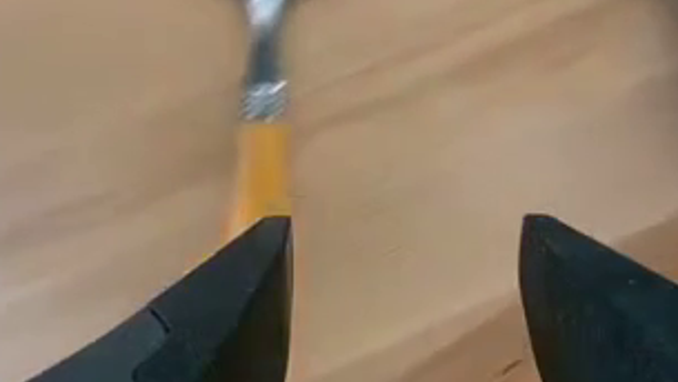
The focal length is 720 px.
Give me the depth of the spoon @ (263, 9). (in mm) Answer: It's about 207 millimeters away.
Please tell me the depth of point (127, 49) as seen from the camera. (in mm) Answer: It's about 205 millimeters away.
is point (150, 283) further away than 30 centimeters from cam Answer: no
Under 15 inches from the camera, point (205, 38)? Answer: yes
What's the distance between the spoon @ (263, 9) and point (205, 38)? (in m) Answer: About 0.019 meters, straight-line.
